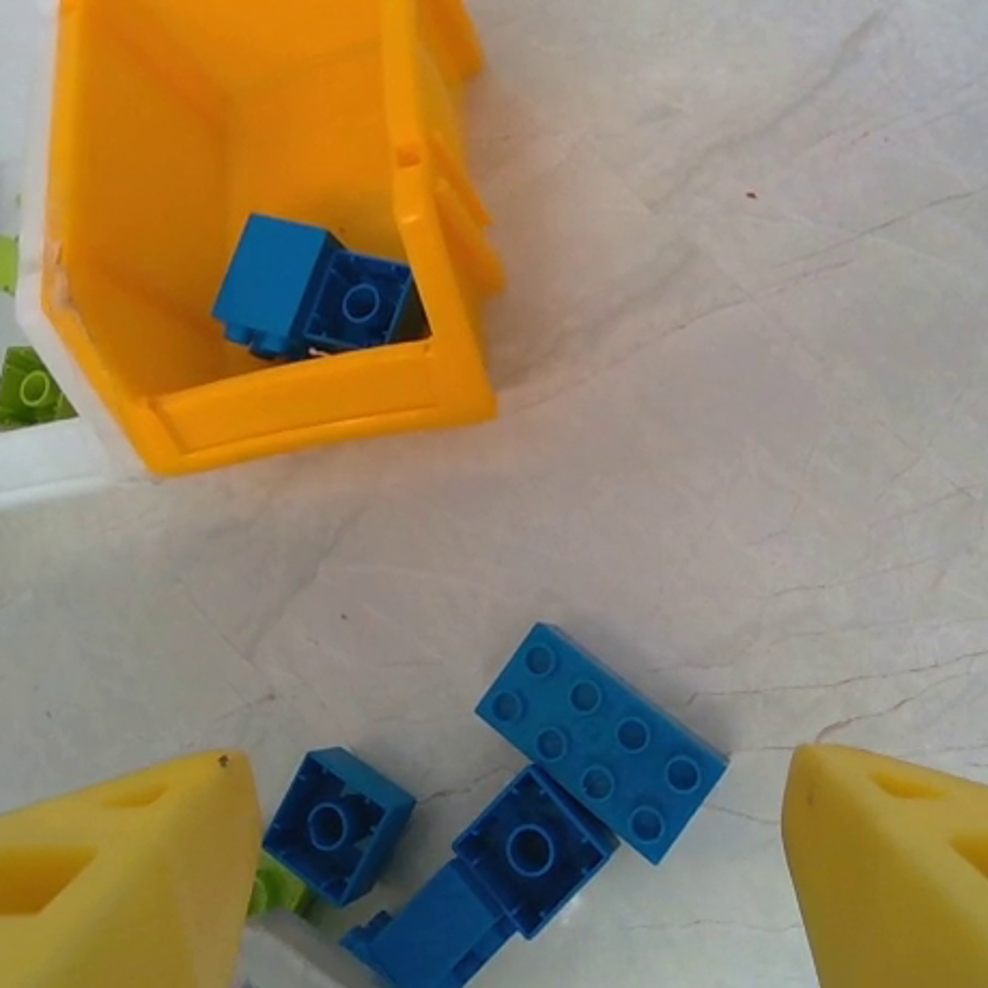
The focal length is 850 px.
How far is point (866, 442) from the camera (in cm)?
24.2
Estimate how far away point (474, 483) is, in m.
0.277
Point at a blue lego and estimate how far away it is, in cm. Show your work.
Pixel: (339, 821)
Edge pixels: (286, 797), (389, 855)
Apparent size = √((389 − 286)² + (855 − 797)²) = 118 px
Actual size ≈ 3.5 cm
Distance = focal length × actual size / apparent size = 850 × 3.5 / 118 = 25.2 cm
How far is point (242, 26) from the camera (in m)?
0.313
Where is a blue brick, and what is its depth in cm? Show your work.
Pixel: (623, 756)
Edge pixels: (506, 670), (694, 814)
Apparent size = √((694 − 506)² + (814 − 670)²) = 237 px
Actual size ≈ 6.2 cm
Distance = focal length × actual size / apparent size = 850 × 6.2 / 237 = 22.2 cm
